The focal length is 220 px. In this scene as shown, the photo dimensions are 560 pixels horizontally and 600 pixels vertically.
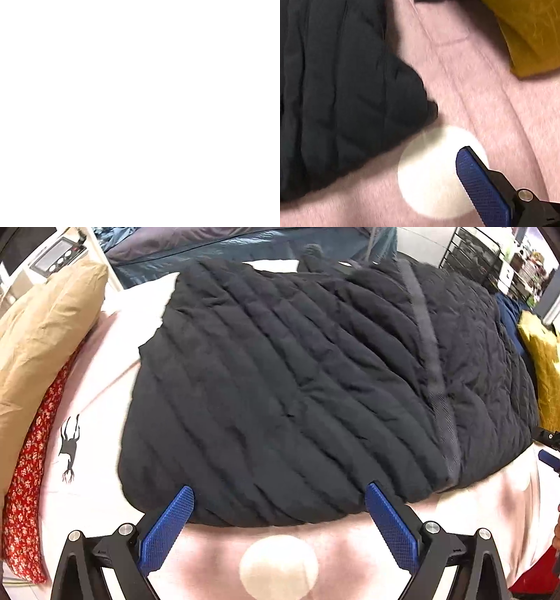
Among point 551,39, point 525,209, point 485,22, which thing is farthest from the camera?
point 485,22

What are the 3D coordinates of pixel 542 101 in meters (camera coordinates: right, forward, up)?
(0.100, 0.162, 0.006)

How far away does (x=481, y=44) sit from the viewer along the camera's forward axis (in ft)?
0.56

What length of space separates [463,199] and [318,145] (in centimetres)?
10.8

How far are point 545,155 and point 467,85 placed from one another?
0.277 ft

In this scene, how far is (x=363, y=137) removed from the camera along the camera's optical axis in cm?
14.0

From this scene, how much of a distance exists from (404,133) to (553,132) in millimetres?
119

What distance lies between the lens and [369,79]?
13.4 cm

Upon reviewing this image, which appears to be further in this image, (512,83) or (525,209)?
(512,83)

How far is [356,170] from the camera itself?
161 millimetres

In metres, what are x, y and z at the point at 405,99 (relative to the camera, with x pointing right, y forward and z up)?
(-0.009, 0.136, 0.009)

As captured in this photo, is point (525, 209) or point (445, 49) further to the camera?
point (445, 49)

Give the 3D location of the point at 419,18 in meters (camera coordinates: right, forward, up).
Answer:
(0.002, 0.176, 0.078)

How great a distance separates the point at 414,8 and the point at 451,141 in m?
0.11

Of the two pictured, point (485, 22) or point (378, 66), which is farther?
point (485, 22)

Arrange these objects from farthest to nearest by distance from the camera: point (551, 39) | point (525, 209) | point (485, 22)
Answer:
point (485, 22) → point (551, 39) → point (525, 209)

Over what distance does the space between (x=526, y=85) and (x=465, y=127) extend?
0.202 ft

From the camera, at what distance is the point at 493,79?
0.536 ft

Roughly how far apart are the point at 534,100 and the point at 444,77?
0.08 meters

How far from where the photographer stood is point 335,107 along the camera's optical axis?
136 mm

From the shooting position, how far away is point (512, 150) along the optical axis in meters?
0.15

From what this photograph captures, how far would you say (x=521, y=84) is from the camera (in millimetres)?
164

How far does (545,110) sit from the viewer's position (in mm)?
160
